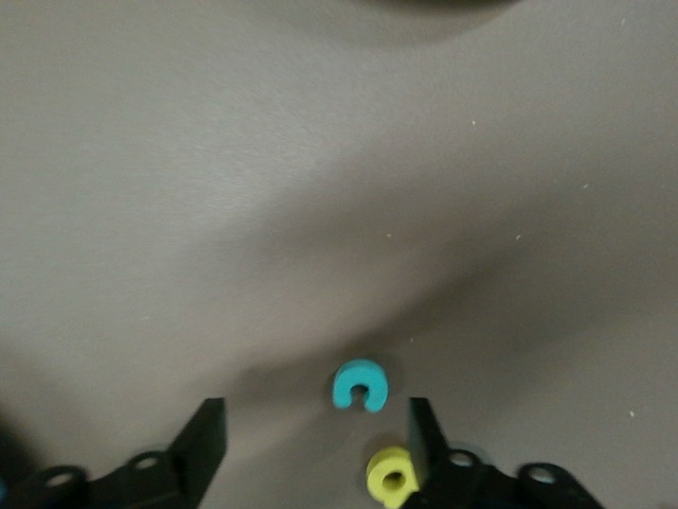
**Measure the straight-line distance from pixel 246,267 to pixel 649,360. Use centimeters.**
19.5

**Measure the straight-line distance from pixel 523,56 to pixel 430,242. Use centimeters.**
8.6

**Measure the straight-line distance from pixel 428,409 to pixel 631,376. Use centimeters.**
12.1

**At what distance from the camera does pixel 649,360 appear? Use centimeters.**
19.5

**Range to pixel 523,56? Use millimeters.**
170

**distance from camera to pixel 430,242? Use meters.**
0.182

